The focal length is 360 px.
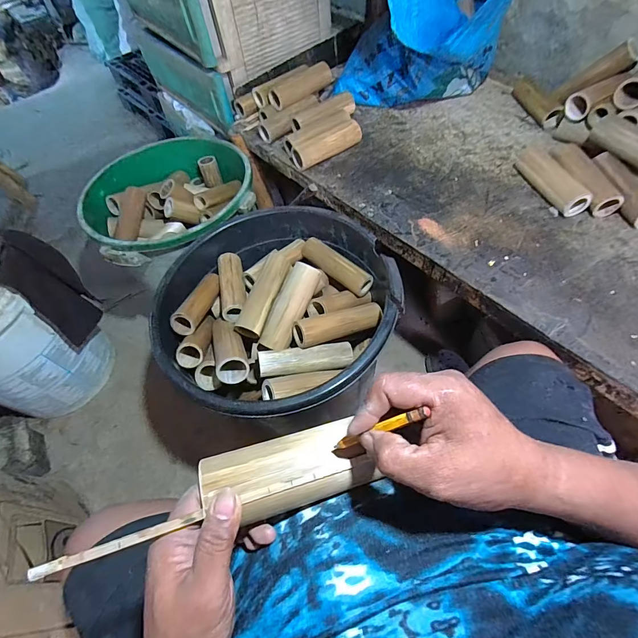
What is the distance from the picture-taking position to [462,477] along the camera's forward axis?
21.0cm

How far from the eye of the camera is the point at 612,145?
72.6cm

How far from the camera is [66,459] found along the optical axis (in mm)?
1138

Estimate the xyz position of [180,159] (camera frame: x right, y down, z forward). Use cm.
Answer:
(-43.2, -49.6, 111.9)

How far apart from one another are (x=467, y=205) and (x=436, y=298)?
41.1cm

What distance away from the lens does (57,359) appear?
1.040 m

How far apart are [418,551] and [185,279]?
0.681 metres

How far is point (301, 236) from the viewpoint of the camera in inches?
35.00

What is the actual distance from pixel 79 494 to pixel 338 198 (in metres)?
1.071

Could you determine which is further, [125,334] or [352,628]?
[125,334]

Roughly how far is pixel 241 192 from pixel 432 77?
592 millimetres

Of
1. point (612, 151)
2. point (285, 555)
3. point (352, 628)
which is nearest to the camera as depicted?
point (352, 628)

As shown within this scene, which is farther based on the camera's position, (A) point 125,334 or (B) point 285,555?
(A) point 125,334

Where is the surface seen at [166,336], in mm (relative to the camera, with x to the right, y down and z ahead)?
(-292, 33, 689)

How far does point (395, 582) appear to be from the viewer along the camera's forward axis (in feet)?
0.762

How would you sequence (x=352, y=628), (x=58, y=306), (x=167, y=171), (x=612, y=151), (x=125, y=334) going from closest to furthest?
1. (x=352, y=628)
2. (x=612, y=151)
3. (x=58, y=306)
4. (x=167, y=171)
5. (x=125, y=334)

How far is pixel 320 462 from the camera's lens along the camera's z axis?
0.275m

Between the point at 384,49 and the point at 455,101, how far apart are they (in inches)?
9.62

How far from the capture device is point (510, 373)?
51.7 centimetres

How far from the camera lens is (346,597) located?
0.754ft

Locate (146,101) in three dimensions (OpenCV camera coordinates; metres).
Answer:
(-0.987, -1.243, 2.049)

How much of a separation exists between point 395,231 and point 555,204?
0.327 metres

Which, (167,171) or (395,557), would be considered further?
(167,171)
